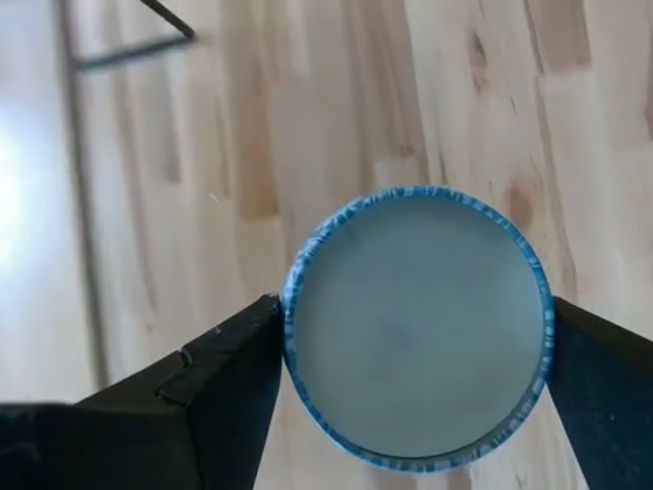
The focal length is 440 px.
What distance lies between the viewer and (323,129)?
38.0 cm

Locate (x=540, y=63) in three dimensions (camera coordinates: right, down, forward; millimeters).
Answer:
(166, -141, 326)

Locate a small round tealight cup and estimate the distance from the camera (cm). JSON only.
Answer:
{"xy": [412, 324], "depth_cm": 9.8}

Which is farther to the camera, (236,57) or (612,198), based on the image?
(236,57)

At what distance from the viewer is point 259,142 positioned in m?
0.397

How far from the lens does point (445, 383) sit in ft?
0.318

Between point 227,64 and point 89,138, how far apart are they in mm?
159

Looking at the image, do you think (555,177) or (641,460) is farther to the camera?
(555,177)

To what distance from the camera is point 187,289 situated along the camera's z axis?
41.9cm

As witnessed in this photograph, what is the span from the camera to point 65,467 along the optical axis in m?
0.042

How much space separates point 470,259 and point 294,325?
0.135ft

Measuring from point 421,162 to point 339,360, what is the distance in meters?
0.283

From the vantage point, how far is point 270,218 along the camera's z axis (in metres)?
0.394

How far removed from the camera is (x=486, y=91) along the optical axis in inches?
13.34

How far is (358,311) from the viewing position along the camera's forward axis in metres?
0.098

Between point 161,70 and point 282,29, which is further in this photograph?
point 161,70

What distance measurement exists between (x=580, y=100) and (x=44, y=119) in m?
0.364

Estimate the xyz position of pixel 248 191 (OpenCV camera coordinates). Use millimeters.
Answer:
(-68, -47, 400)
